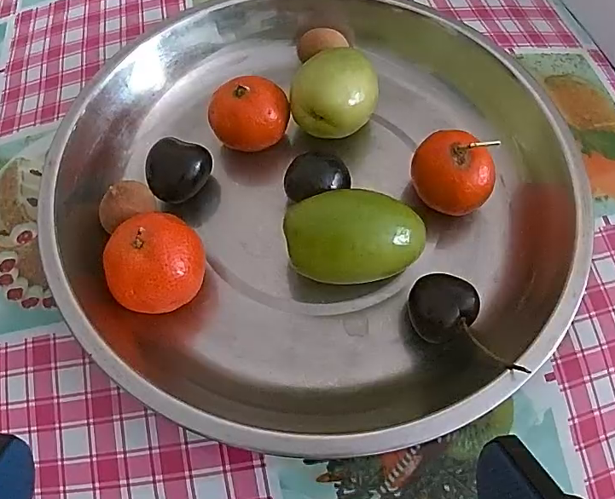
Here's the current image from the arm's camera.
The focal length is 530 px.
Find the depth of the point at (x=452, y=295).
The point at (x=452, y=295) sits about 7.6 inches away.
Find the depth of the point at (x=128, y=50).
The point at (x=128, y=50) sits about 9.4 inches away.
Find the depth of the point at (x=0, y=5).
The point at (x=0, y=5) sits about 12.4 inches away.
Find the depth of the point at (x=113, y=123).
The point at (x=113, y=123) sits about 9.3 inches away.
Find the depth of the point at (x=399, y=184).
The point at (x=399, y=184) sits about 9.5 inches away.
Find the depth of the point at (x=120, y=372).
The point at (x=120, y=372) sits about 6.5 inches away.
